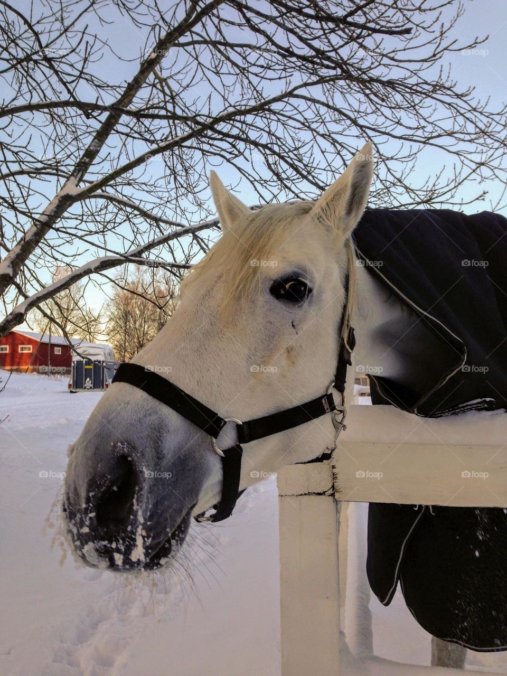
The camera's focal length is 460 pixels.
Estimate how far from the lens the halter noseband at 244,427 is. 66 centimeters
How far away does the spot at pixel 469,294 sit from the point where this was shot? 83 centimeters
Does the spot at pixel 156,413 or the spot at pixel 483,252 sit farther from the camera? the spot at pixel 483,252
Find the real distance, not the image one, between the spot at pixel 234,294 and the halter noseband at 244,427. 19 centimeters
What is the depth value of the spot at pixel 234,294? 67 centimeters
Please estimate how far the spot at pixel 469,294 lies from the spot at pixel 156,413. 59 centimeters
